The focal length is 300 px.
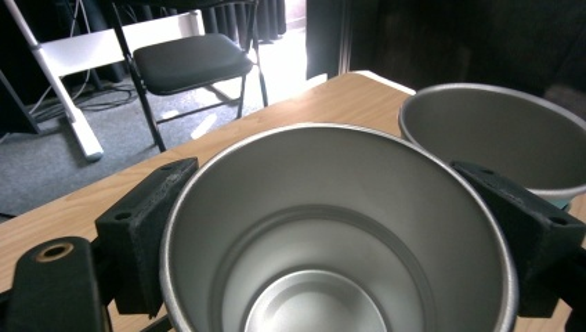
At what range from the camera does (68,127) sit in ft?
4.923

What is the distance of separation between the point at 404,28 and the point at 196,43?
87.8cm

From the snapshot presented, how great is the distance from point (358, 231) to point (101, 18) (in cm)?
201.6

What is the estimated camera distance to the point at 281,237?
0.333 ft

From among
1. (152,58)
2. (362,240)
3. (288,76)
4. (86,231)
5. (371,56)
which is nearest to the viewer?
(362,240)

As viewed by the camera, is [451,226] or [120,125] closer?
[451,226]

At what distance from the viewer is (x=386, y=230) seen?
97 mm

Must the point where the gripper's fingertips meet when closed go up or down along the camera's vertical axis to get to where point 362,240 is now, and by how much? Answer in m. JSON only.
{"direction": "down", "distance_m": 0.017}

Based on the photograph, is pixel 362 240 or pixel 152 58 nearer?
pixel 362 240

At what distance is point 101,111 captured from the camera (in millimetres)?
1617

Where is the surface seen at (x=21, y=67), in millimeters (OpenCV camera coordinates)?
(-1298, -474, 1423)

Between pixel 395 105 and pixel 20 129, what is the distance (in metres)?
1.516

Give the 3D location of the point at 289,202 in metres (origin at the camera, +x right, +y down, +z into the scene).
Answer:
(-0.001, 0.012, 0.099)

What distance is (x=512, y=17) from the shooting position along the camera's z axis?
3.217 ft

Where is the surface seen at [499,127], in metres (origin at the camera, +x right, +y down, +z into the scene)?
(0.117, -0.022, 0.169)

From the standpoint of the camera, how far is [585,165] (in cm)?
13.0

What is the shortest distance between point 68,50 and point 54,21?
0.222 m

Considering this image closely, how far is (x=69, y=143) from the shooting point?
141.2 centimetres

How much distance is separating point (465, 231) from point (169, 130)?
5.037ft

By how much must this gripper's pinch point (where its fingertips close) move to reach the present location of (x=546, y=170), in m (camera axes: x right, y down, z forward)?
(0.119, -0.005, 0.037)

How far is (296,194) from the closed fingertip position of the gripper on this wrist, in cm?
1.7

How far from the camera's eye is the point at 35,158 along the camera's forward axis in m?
1.330

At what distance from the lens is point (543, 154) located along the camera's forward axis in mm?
153

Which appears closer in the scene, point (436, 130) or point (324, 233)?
point (324, 233)

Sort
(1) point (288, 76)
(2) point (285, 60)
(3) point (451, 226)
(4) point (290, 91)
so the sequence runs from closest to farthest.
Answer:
(3) point (451, 226) < (4) point (290, 91) < (1) point (288, 76) < (2) point (285, 60)

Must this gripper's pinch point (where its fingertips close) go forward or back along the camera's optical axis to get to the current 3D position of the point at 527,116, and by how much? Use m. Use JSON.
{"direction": "forward", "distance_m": 0.045}

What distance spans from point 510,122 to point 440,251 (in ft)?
0.405
